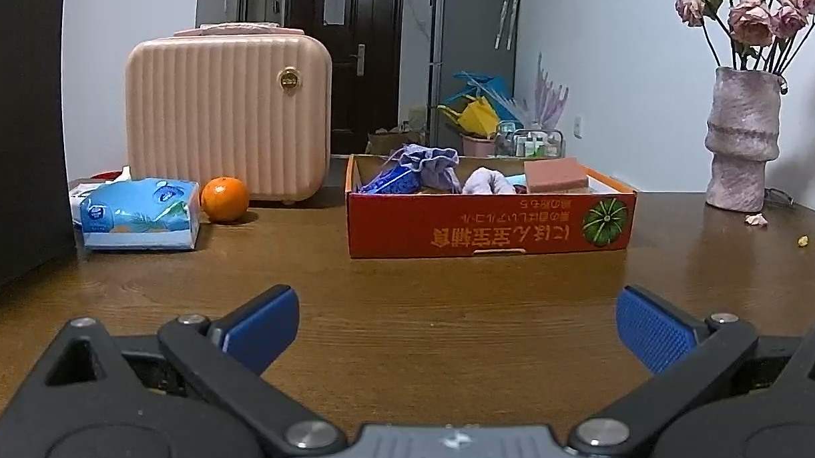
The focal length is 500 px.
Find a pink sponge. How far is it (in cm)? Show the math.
Pixel: (556, 175)
Edges: (525, 176), (587, 175)
Apparent size = sqrt((587 - 525)^2 + (176 - 175)^2) = 62 px
Real size: about 7.5 cm
Depth = focal length * real size / apparent size = 500 * 7.5 / 62 = 60.5 cm
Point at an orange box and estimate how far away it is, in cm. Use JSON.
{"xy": [489, 231], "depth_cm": 53.3}
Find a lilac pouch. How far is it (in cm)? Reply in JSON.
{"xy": [432, 165], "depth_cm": 54.8}
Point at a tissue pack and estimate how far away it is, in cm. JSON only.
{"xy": [139, 215], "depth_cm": 45.3}
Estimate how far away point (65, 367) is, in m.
0.066
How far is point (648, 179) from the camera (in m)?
1.533
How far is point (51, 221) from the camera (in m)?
0.404
